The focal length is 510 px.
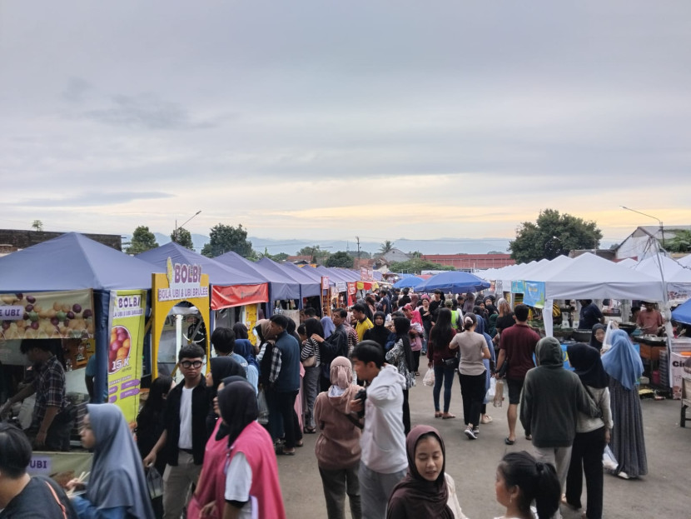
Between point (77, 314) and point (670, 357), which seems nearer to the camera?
point (77, 314)

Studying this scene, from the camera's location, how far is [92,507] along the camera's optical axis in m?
2.61

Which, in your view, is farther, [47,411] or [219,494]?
[47,411]

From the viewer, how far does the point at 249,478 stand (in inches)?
104

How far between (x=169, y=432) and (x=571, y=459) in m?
3.57

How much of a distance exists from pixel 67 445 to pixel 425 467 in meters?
3.88

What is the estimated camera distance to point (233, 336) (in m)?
4.99

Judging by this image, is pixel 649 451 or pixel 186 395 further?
pixel 649 451

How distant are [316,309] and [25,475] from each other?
561 inches

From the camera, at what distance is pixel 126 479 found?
2678mm

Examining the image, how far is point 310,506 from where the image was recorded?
5.02 meters

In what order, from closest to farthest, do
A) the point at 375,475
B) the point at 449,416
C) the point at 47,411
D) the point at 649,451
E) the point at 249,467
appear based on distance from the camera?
the point at 249,467
the point at 375,475
the point at 47,411
the point at 649,451
the point at 449,416

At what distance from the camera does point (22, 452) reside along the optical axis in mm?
2334

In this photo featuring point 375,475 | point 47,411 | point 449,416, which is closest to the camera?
point 375,475

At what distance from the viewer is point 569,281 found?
10.5 meters

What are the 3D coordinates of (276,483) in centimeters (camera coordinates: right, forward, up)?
(-38, 280, -123)

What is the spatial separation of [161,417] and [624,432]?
4.71 metres

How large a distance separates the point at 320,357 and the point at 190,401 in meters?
3.44

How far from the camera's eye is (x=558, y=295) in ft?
34.3

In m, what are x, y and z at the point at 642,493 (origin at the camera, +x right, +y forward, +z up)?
(3.04, 5.25, -2.40)

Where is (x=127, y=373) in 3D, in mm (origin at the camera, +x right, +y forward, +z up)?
(-2206, 5184, -1156)

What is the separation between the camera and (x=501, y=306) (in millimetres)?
10211

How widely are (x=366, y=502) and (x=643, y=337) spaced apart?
30.1 ft
